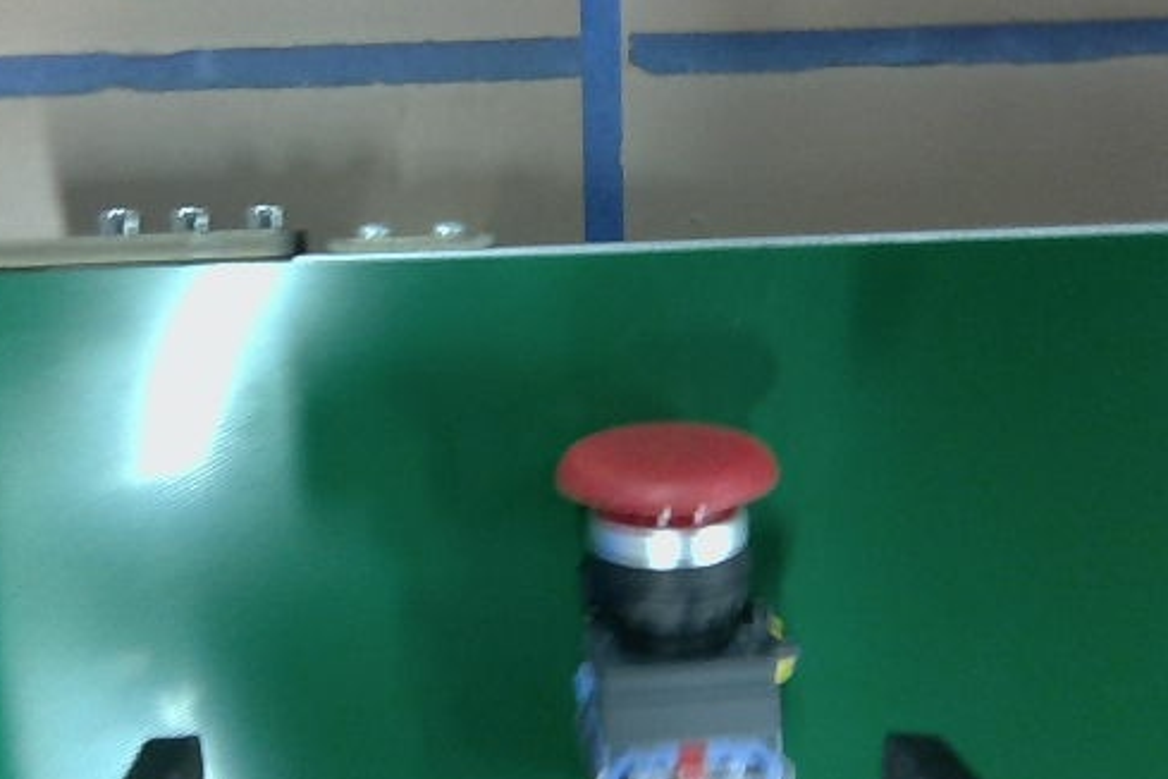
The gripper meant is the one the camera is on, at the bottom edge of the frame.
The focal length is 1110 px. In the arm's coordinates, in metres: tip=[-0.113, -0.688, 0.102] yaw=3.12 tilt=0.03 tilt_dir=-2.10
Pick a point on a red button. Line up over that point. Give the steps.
Red button: at (643, 474)
Spot straight below the gripper: (526, 615)
Gap right in the image ≈ 0.021 m
Gap up in the image ≈ 0.031 m
Image right, in the arm's axes = (cos(yaw), sin(yaw)) = (cos(3.12), sin(3.12)) = (-1.000, 0.022)
Image up, in the arm's axes = (-sin(yaw), cos(yaw)) = (-0.022, -1.000)
Move = gap right * image right + gap up * image up = 0.021 * (-1.000, 0.022) + 0.031 * (-0.022, -1.000) = (-0.022, -0.031) m
Goal = tip + move = (-0.113, -0.688) + (-0.022, -0.031) = (-0.135, -0.719) m
Distance to move = sqrt((-0.022)^2 + (-0.031)^2) = 0.038 m
Lined up to begin with (within 0.02 m)? 0.038 >= 0.02, so no
